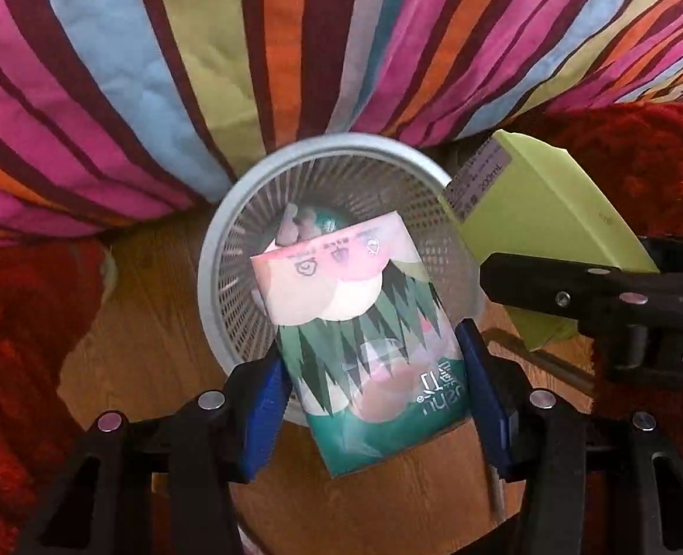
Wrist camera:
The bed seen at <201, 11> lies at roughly 10.0 cm from the camera.
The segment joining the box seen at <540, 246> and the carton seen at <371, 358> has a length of 7.2 cm.
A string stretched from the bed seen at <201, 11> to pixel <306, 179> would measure 25.6 cm.
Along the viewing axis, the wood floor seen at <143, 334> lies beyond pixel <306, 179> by 9.9 cm.
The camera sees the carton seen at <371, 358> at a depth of 9.7 cm.
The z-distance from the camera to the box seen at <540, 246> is 11.3 cm.
